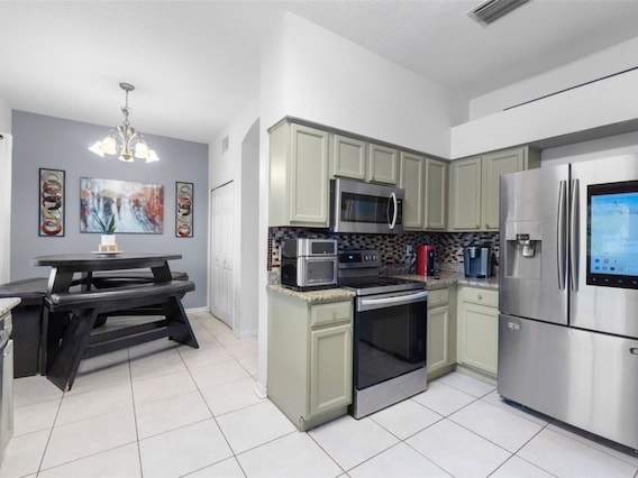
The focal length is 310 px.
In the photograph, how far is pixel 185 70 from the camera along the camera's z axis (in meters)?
3.00

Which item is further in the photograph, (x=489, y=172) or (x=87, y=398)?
(x=489, y=172)

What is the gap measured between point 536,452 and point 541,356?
0.60 m

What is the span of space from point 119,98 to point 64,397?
309cm

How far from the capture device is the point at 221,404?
235cm

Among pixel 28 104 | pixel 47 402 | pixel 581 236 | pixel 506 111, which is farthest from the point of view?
pixel 28 104

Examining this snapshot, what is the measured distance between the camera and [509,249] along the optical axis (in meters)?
2.29

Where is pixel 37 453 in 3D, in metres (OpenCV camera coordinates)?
(-1.62, 1.24, 1.80)

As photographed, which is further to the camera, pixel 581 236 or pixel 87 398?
pixel 87 398

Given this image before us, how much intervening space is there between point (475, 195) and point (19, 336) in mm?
4478

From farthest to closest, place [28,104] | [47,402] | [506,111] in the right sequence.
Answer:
[28,104], [506,111], [47,402]

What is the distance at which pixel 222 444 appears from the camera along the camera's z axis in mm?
1885

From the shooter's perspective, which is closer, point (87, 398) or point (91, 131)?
point (87, 398)

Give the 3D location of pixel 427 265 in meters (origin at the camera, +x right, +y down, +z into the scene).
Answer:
(1.10, 0.27, 3.10)

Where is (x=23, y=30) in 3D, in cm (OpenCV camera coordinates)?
(-231, -163, 245)

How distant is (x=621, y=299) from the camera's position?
1774 mm

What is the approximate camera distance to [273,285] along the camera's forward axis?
2.40 meters

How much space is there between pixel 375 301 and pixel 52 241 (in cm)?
440

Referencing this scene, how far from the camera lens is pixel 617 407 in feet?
5.87

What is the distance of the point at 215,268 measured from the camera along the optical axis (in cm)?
483

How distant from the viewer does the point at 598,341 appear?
1.87m

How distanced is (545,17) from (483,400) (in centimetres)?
290

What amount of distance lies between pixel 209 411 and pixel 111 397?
2.81ft
